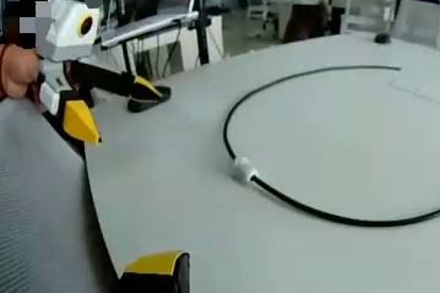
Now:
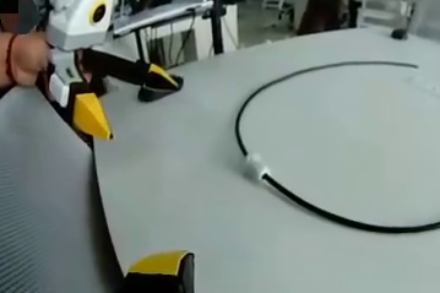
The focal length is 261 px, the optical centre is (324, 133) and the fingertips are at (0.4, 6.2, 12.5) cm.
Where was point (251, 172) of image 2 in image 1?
[240, 175]
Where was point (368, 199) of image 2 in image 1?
[355, 196]
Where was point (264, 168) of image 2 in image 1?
[252, 170]
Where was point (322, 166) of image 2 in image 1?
[309, 166]
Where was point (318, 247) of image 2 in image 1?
[308, 243]
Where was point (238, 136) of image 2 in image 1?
[226, 141]
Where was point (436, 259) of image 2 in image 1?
[424, 251]
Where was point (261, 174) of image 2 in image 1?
[249, 176]
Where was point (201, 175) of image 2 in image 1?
[191, 180]
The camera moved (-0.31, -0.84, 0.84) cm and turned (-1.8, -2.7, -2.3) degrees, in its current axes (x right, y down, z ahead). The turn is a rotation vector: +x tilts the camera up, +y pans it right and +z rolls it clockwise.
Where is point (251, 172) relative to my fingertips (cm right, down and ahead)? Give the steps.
In image 1: (240, 175)
Lens distortion: small
Corrected for the turn = (240, 175) rotated by (1.8, 2.7, 2.3) degrees = (252, 163)
Disparity in y = 163 - 172 = -9 px, too small to triangulate
Depth ≈ 27.8 cm
Right of the camera ≈ -8.0 cm
Down from the camera ≈ 4.3 cm
Offset = (right, down, depth) - fingertips = (-8.0, 4.3, 27.8) - (0.4, 6.2, 12.5) = (-8.4, -1.9, 15.3) cm
Between the fingers? no
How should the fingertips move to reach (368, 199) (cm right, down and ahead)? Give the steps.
In image 1: (355, 196)
Lens distortion: small
Corrected for the turn = (355, 196) rotated by (1.8, 2.7, 2.3) degrees = (365, 189)
Disparity in y = 189 - 199 = -10 px
Pixels from centre = 189 - 133 = 56 px
Depth = (focal length * move down - pixels from centre * move ahead) / disparity = (261 * (-0.84) - 56 * 0.84) / (-10) = (-219.24 - 47.04) / (-10) = -266.28 / (-10) = 26.6 cm
Right of the camera ≈ 4.7 cm
Down from the camera ≈ 6.9 cm
Offset = (right, down, depth) - fingertips = (4.7, 6.9, 26.6) - (0.4, 6.2, 12.5) = (4.3, 0.7, 14.1) cm
Between the fingers? no
